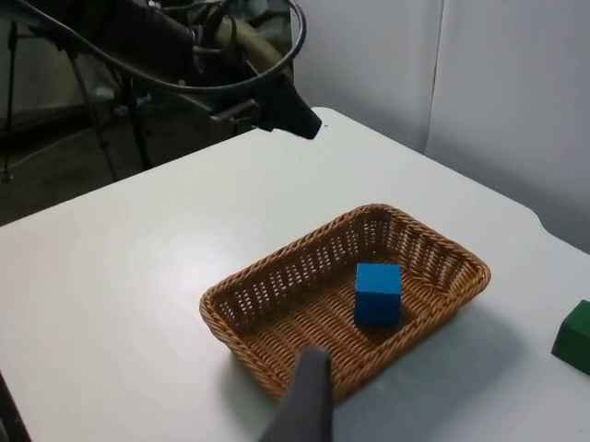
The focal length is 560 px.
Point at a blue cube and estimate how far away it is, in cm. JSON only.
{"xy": [378, 290], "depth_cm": 62.0}
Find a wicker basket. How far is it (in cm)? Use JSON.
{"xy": [289, 303], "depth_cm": 68.6}
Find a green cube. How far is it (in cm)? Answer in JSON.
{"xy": [572, 341], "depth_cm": 59.6}
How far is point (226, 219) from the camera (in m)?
0.841
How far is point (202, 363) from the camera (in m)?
0.632
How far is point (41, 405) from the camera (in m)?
0.595
